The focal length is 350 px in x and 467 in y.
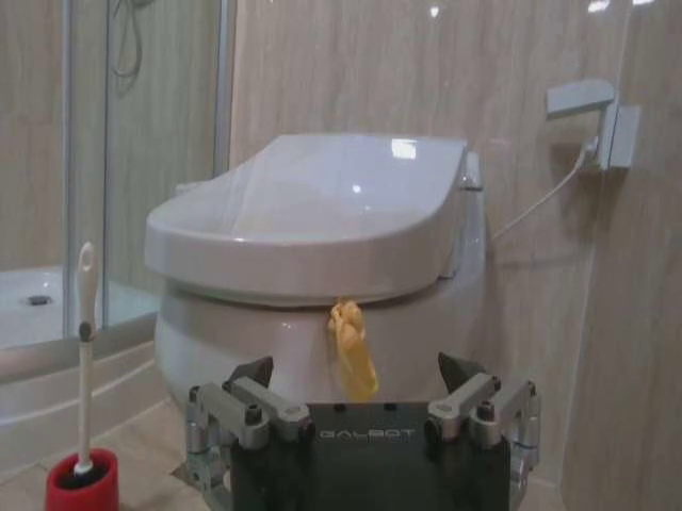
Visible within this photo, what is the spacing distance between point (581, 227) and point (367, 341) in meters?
0.716

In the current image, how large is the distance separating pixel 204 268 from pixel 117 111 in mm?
732

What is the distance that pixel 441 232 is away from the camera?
43.0 cm

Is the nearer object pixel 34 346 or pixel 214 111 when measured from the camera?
pixel 34 346

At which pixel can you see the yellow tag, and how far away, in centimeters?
(352,346), 30.5 centimeters

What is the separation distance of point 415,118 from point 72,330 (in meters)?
0.924

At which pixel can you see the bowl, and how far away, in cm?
[299,346], 31.5 cm

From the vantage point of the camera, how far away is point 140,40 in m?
0.865

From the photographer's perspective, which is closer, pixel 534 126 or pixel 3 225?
pixel 3 225

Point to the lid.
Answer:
[320, 209]

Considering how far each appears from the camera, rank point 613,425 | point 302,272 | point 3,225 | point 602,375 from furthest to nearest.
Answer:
1. point 3,225
2. point 602,375
3. point 613,425
4. point 302,272

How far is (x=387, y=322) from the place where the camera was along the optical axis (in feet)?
1.160

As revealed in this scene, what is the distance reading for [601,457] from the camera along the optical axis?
546 millimetres

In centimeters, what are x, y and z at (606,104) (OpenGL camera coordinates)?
(50.9, 22.4, -66.9)

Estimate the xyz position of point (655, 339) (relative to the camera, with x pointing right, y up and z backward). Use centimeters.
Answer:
(41.0, -8.0, -45.3)

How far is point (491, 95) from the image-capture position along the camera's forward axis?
0.874m

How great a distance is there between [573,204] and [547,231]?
71mm

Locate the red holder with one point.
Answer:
(82,482)

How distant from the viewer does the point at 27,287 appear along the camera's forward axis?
2.395 ft

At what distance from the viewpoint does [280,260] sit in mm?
300

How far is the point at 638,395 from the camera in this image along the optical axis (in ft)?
1.544
